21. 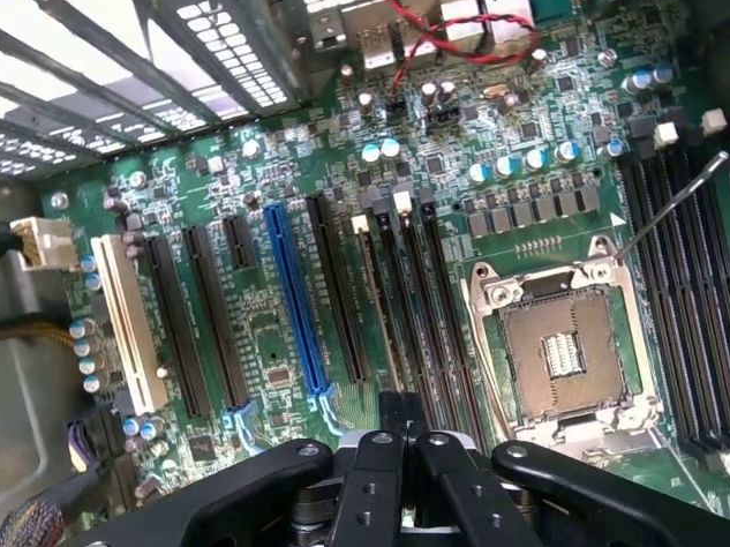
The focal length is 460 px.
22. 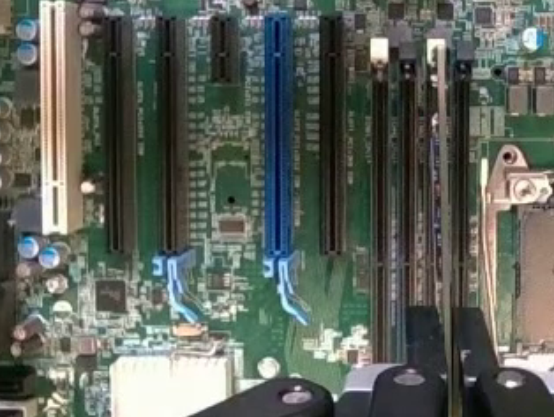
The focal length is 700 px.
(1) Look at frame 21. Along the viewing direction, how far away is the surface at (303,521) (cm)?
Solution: roughly 9.8 centimeters
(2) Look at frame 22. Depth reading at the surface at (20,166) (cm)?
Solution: roughly 28.6 centimeters
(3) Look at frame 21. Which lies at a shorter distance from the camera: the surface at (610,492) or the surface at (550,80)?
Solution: the surface at (610,492)
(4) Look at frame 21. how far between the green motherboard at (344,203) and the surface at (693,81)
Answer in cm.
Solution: roughly 16.9 centimeters
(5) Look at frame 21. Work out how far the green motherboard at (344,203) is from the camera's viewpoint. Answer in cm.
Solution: roughly 21.5 centimeters
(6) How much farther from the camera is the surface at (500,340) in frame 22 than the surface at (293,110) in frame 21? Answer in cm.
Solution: 4.6 centimeters
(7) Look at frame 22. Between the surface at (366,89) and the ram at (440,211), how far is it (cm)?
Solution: roughly 5.5 centimeters
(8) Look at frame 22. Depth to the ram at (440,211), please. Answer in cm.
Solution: roughly 26.1 centimeters
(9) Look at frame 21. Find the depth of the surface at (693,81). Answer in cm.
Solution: roughly 20.6 centimeters
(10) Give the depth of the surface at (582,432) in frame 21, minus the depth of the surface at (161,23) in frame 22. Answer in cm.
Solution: -5.1 centimeters
